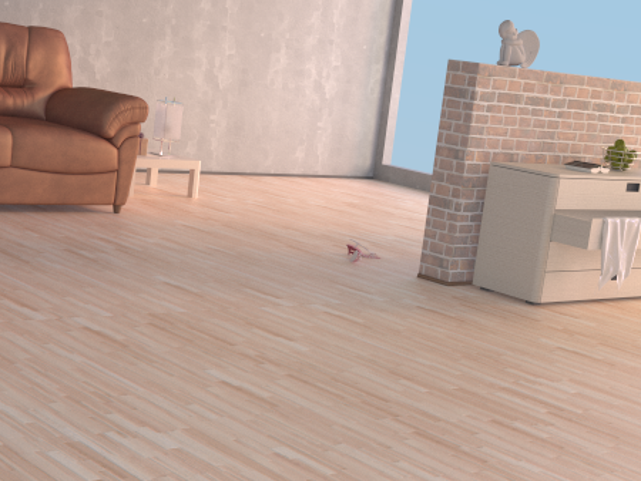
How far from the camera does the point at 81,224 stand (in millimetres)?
6548

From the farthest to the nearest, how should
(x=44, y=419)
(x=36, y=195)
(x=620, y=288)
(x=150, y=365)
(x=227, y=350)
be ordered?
(x=36, y=195) → (x=620, y=288) → (x=227, y=350) → (x=150, y=365) → (x=44, y=419)

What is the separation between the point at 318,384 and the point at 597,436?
877mm

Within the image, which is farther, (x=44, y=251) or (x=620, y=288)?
(x=620, y=288)

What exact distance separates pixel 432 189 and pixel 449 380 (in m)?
1.99

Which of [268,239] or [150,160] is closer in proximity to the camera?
[268,239]

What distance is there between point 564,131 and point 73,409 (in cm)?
364

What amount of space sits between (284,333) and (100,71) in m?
4.61

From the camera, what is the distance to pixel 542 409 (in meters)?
4.04

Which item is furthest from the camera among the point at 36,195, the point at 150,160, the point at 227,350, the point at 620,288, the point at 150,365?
the point at 150,160

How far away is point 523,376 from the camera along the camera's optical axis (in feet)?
14.6

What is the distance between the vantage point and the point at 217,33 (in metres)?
9.34

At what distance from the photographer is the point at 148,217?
706cm

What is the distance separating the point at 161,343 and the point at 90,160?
8.99 ft

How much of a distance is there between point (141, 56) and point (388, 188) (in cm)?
228

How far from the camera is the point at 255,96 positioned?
9.68m

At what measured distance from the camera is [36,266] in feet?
17.4

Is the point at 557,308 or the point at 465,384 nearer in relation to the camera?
the point at 465,384

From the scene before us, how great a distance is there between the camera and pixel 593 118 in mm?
6507

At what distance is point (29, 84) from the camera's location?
7300mm

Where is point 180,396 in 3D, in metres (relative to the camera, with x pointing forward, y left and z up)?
(3.69, 0.41, -0.46)

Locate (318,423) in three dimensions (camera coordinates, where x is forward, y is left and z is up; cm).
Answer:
(359, 1, -52)

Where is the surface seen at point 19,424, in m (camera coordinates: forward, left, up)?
(3.26, 0.78, -0.48)
